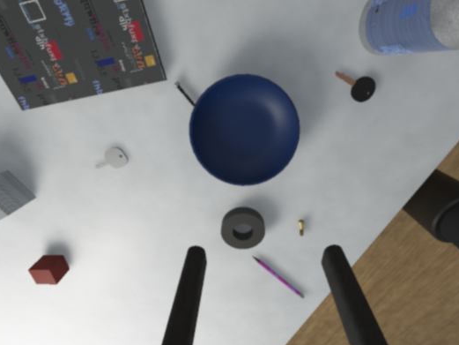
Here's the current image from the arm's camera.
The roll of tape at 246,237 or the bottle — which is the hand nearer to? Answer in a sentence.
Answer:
If you compare the roll of tape and the bottle, the one nearest the gripper jaws is the bottle.
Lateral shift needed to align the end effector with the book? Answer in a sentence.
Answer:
The TCP must translate sideways to align with the book, by 19.8 cm left.
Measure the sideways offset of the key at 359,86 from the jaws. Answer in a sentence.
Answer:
Measured left/right from the fingertips, the key at 359,86 sits 12.5 cm right.
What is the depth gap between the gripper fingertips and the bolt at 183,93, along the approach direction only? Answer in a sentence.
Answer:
The approach-axis offset between the TCP and the bolt at 183,93 is 20.5 cm.
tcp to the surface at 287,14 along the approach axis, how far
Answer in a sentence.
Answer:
In the pointing direction, the distance still to close between the jaws and the surface at 287,14 is 21.7 cm.
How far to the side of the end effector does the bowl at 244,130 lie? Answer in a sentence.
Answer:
The left/right displacement of the bowl relative to the tool tip is 1.1 cm left.
